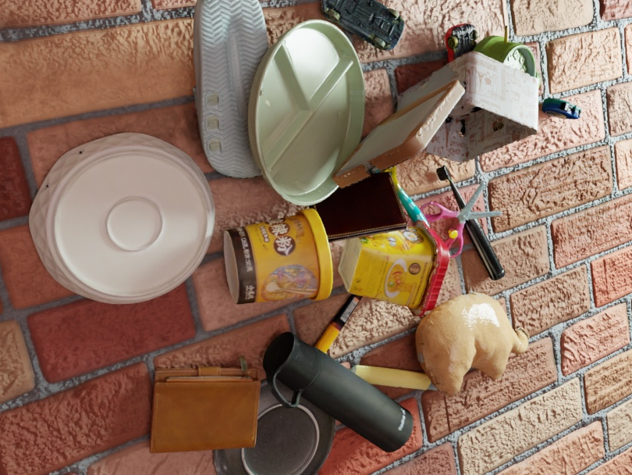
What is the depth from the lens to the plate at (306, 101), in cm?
89.4
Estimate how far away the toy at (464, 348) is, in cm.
111.0
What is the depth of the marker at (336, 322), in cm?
101.6
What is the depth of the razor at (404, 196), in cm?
103.8
